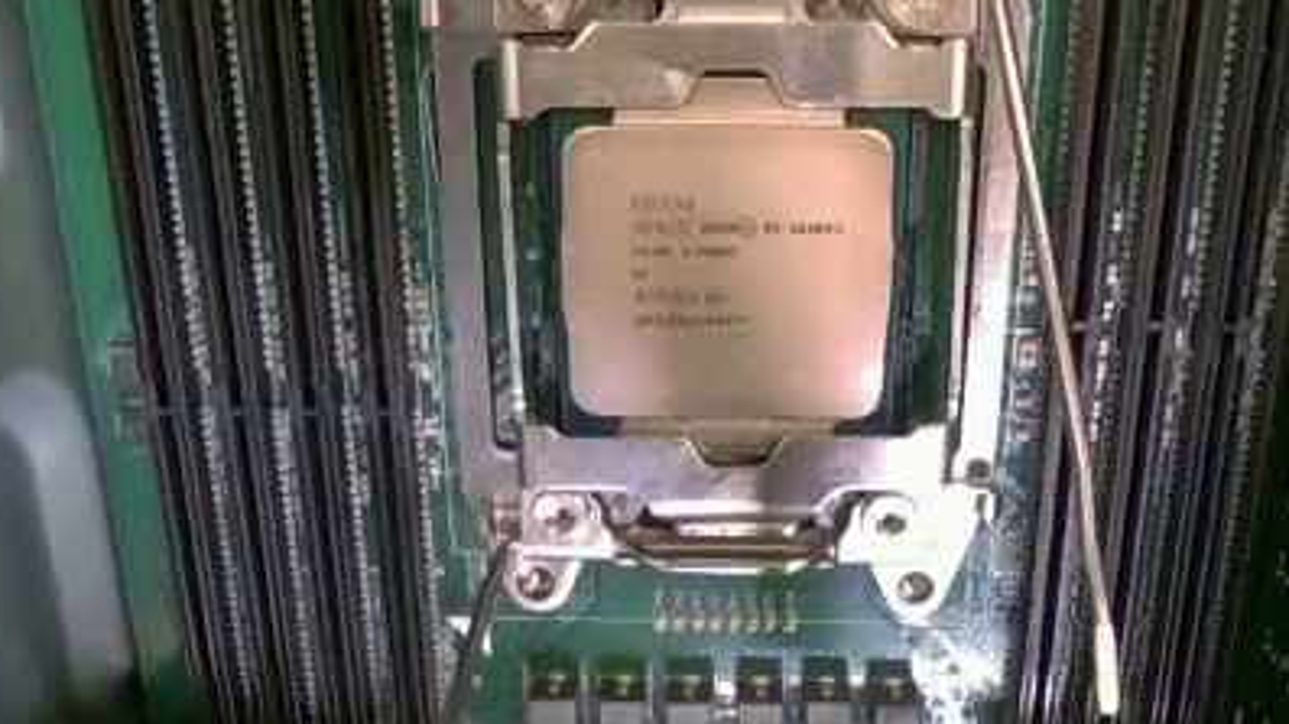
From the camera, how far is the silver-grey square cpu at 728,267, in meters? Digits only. 0.167
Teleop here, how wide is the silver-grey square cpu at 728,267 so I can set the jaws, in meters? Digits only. 0.043
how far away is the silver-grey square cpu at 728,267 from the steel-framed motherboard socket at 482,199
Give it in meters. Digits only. 0.034
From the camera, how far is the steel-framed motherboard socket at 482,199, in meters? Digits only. 0.168
